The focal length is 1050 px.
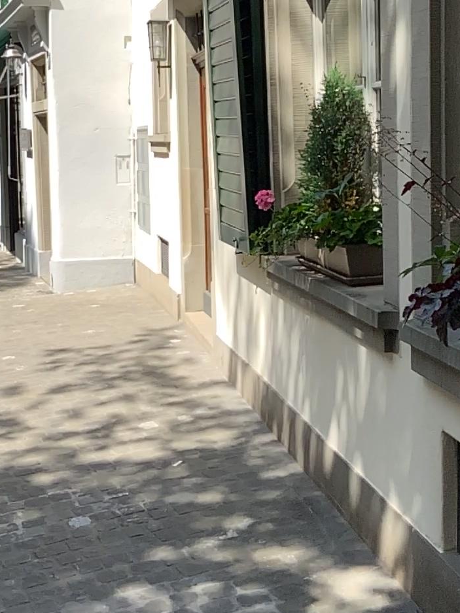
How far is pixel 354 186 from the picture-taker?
400 cm

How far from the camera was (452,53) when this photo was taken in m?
2.93

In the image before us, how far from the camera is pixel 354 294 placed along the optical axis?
3.66m

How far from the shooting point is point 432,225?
2.93 metres

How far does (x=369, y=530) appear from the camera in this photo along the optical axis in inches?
148

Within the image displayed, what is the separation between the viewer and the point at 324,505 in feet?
13.5

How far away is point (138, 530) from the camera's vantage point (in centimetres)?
401
